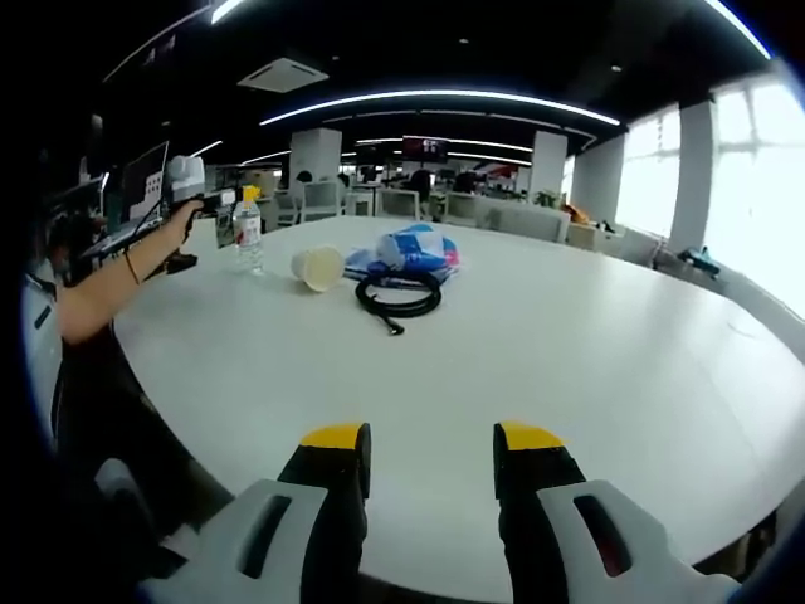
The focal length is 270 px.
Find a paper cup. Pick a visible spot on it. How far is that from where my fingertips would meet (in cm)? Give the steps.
Where the fingertips would meet: pixel (446, 417), depth ≈ 12.8 cm
Paper cup: pixel (315, 268), depth ≈ 40.1 cm
Forward = object depth - fingertip depth = 40.1 - 12.8 = 27.3 cm
Right of the fingertips ≈ -18.7 cm
Down from the fingertips ≈ -11.9 cm
Total distance = sqrt(forward^2 + right^2 + down^2) = sqrt(27.3^2 + (-18.7)^2 + (-11.9)^2) = 35.2 cm
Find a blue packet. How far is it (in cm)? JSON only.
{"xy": [410, 249], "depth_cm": 47.7}
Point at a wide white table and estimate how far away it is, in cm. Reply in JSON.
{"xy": [566, 340], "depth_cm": 32.9}
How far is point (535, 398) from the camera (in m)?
0.23
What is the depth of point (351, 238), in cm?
79.9
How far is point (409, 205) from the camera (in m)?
2.79
